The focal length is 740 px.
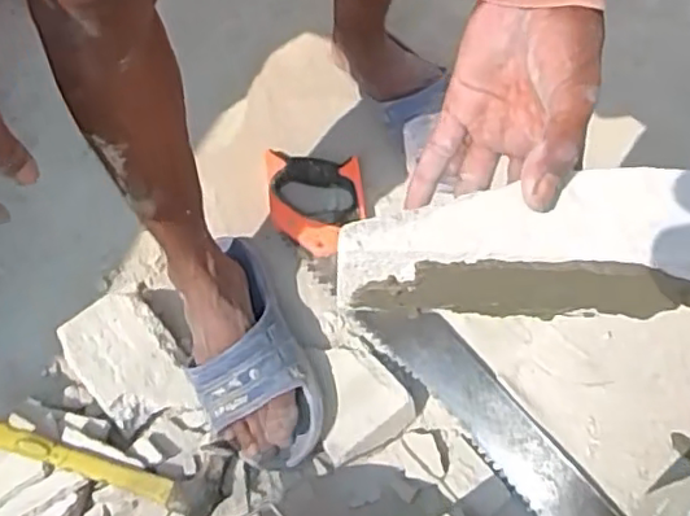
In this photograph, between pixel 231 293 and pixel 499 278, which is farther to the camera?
pixel 231 293

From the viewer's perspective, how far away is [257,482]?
742mm

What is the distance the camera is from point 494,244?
0.359m

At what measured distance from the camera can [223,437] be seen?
749 millimetres

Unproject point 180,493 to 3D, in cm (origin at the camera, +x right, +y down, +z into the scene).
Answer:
(-15.5, 22.2, 72.2)

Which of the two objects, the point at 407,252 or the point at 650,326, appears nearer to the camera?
the point at 407,252

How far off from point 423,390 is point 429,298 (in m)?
0.383

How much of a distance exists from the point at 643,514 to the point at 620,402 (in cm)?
10.7

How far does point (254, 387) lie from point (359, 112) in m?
0.363

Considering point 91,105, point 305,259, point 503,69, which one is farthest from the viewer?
point 305,259

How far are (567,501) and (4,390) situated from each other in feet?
1.952

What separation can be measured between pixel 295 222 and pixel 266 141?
142mm

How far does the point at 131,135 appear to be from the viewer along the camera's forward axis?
0.572 metres

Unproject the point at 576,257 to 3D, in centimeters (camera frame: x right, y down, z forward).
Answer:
(11.4, 0.0, 35.8)

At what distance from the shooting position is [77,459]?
0.717m

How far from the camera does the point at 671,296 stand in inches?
15.45

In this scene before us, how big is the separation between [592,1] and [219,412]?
52.9cm

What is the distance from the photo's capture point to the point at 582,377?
30.36 inches

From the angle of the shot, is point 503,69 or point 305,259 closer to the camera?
point 503,69

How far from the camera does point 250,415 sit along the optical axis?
2.417 ft

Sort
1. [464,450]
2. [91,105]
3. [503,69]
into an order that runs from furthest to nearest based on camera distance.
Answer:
[464,450] > [91,105] > [503,69]

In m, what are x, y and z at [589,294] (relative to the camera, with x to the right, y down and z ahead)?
(0.130, 0.020, 0.390)

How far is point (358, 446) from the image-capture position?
75.6cm
